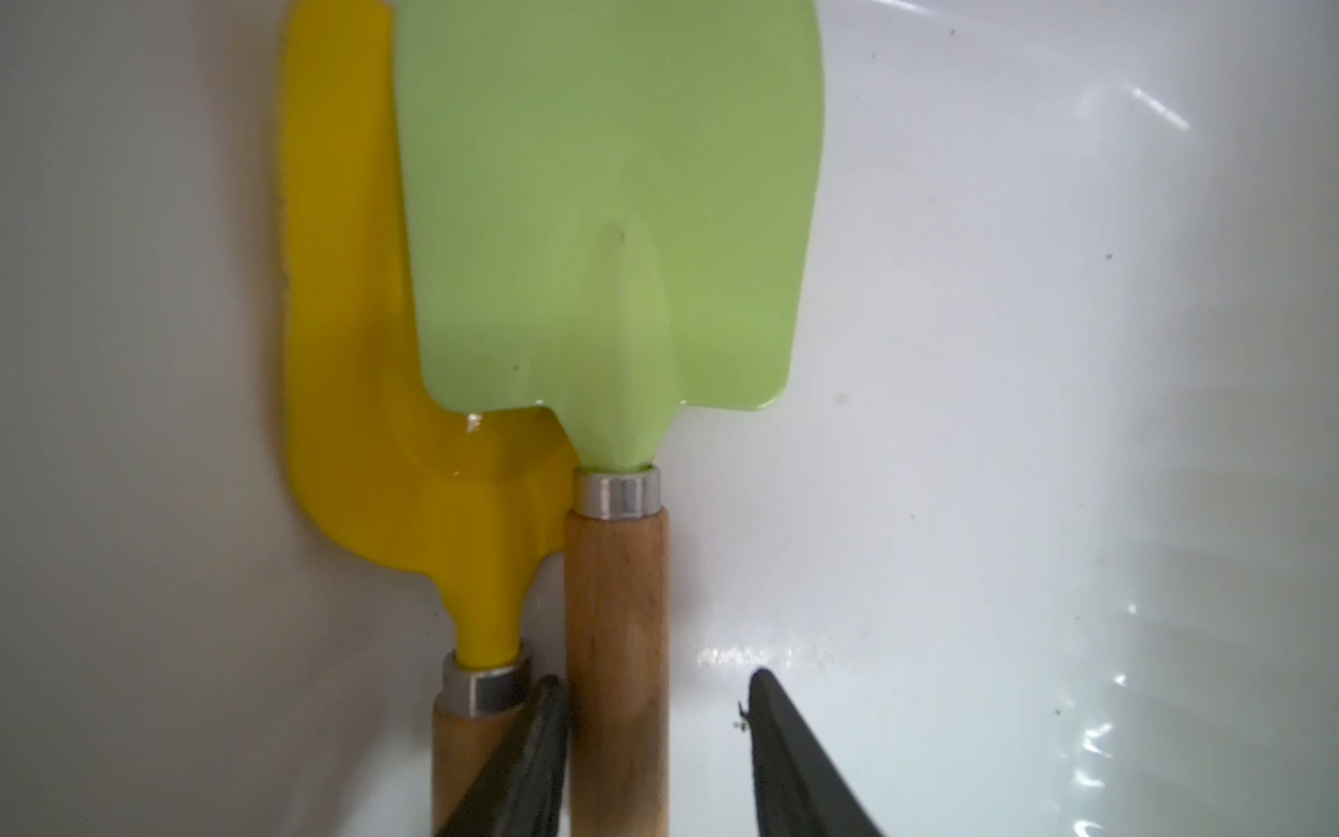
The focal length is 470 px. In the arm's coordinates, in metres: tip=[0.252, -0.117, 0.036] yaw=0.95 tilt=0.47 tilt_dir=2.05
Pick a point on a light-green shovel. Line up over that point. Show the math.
Light-green shovel: pixel (609, 217)
Where the gripper would land: (658, 693)
Gap right in the picture ≈ -0.010 m
Gap up in the picture ≈ 0.085 m
Picture right, in the arm's axes = (cos(yaw), sin(yaw)) = (cos(0.95), sin(0.95)) = (0.582, 0.813)
Picture up, in the arm's axes = (-sin(yaw), cos(yaw)) = (-0.813, 0.582)
Move = gap right × picture right + gap up × picture up = -0.010 × (0.582, 0.813) + 0.085 × (-0.813, 0.582) = (-0.075, 0.041) m
New position = tip + move = (0.252, -0.117) + (-0.075, 0.041) = (0.177, -0.076) m
Distance to move = √((-0.075)² + 0.041²) = 0.085 m
Lined up already (within 0.02 m)? 0.085 ≥ 0.02, so no
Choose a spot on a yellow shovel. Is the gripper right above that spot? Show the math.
Yellow shovel: pixel (340, 362)
Where the gripper would land: (658, 693)
Gap right in the picture ≈ -0.056 m
Gap up in the picture ≈ 0.062 m
Picture right, in the arm's axes = (cos(yaw), sin(yaw)) = (cos(0.95), sin(0.95)) = (0.582, 0.813)
Picture up, in the arm's axes = (-sin(yaw), cos(yaw)) = (-0.813, 0.582)
Move = gap right × picture right + gap up × picture up = -0.056 × (0.582, 0.813) + 0.062 × (-0.813, 0.582) = (-0.083, -0.009) m
New position = tip + move = (0.252, -0.117) + (-0.083, -0.009) = (0.169, -0.126) m
Distance to move = √((-0.083)² + (-0.009)²) = 0.083 m
Lined up (within 0.02 m)? 0.083 ≥ 0.02, so no
